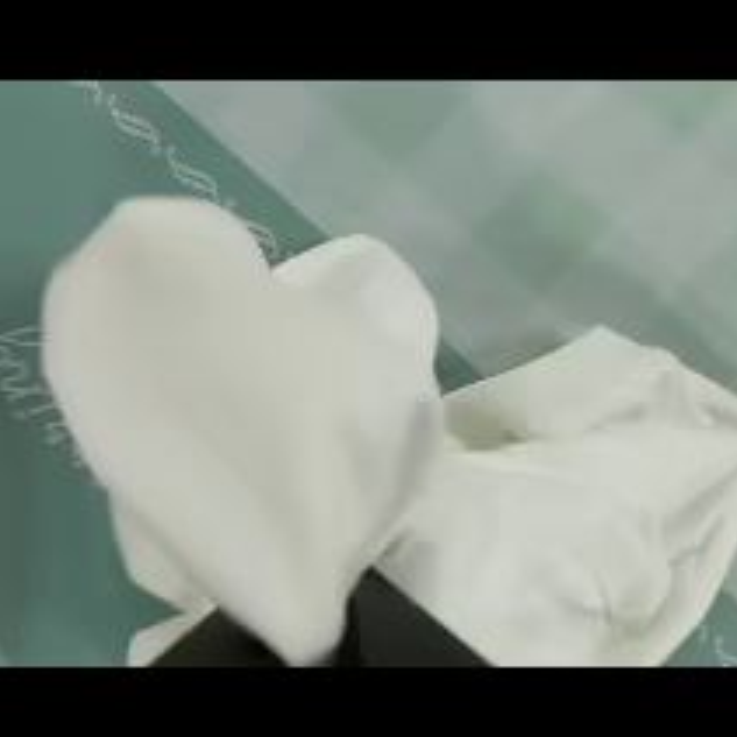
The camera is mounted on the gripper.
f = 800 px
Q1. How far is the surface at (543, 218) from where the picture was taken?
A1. 34.6 cm, roughly.

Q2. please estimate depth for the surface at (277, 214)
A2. Roughly 34.9 cm.

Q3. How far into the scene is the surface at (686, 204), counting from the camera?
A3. Roughly 33.7 cm from the viewpoint.

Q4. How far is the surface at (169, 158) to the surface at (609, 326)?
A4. That's roughly 20.1 cm.

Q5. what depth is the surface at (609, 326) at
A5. Somewhere near 34.4 cm.

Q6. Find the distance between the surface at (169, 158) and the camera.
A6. 34.9 cm.

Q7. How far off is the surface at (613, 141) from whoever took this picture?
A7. 33.6 cm or so.

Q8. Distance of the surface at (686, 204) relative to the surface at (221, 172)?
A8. ~19.2 cm

